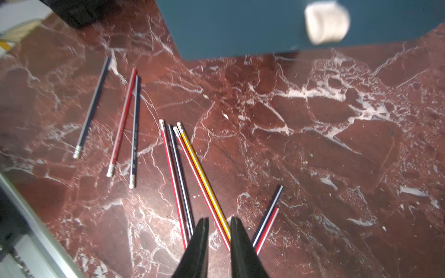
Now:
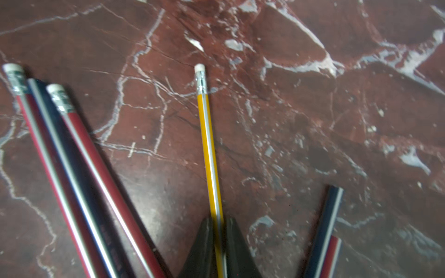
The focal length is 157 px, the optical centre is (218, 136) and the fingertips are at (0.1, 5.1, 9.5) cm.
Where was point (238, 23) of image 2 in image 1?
[244, 108]
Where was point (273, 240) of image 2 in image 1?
[248, 203]
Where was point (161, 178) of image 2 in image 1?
[205, 168]
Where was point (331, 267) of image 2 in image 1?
[272, 220]
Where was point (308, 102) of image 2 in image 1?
[273, 145]
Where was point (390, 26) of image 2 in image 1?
[322, 113]
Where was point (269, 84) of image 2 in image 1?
[255, 135]
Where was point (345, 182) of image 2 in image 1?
[287, 185]
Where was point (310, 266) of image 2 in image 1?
[263, 218]
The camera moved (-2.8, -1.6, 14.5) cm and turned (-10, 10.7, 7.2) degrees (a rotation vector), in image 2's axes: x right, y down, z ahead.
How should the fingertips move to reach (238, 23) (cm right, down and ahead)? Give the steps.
Same point in image 1: (244, 108)
Lens distortion: small
Without the rotation = (244, 108) rotated by (10, -10.7, -7.2) degrees = (209, 78)
Shift in y = 78 - 23 = 55 px
Pixels from centre = 78 - 136 = -58 px
Depth = (focal length × move down - pixels from centre × move ahead) / shift = (157 × (-1.6) - (-58) × 14.5) / 55 = (-251.2 - (-841)) / 55 = 589.8 / 55 = 10.7 cm
Right of the camera ≈ 1.4 cm
Down from the camera ≈ -7.2 cm
From the fingertips = (right, down, depth) - fingertips = (1.4, -7.2, 10.7) - (0.1, 5.1, 9.5) = (1.3, -12.3, 1.2) cm
Would the fingertips close on that exact spot? no
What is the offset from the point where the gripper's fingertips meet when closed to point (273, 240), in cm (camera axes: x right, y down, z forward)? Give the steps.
Same point in image 1: (248, 203)
Lens distortion: small
Without the rotation = (248, 203) rotated by (10, -10.7, -7.2) degrees = (223, 169)
Shift in y = 169 - 240 = -71 px
Pixels from centre = 169 - 136 = 33 px
Depth = (focal length × move down - pixels from centre × move ahead) / shift = (157 × (-1.6) - 33 × 14.5) / (-71) = (-251.2 - 478.5) / (-71) = -729.7 / (-71) = 10.3 cm
Right of the camera ≈ 3.6 cm
Down from the camera ≈ 6.4 cm
From the fingertips = (right, down, depth) - fingertips = (3.6, 6.4, 10.3) - (0.1, 5.1, 9.5) = (3.5, 1.3, 0.8) cm
Would the fingertips close on that exact spot? maybe
